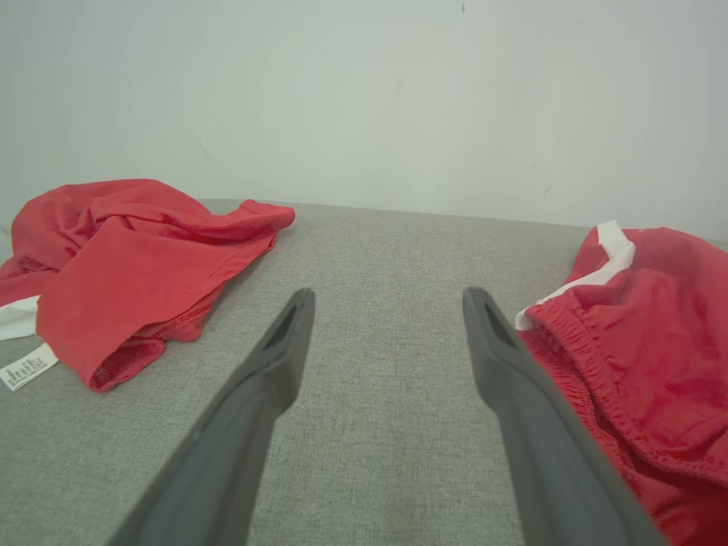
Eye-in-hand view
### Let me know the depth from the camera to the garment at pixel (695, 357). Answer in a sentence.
Measured from the camera, the garment at pixel (695, 357) is 21.6 cm away.

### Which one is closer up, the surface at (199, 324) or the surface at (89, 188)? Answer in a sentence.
Comparing the surface at (199, 324) and the surface at (89, 188), the smaller distance from the camera belongs to the surface at (199, 324).

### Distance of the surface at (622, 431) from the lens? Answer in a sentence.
The distance between the lens and the surface at (622, 431) is 19.1 cm.

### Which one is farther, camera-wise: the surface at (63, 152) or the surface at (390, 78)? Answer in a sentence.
Between the surface at (63, 152) and the surface at (390, 78), the greater distance from the camera belongs to the surface at (63, 152).

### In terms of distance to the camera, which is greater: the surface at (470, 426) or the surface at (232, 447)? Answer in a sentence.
Out of the surface at (470, 426) and the surface at (232, 447), the one further from the camera is the surface at (470, 426).

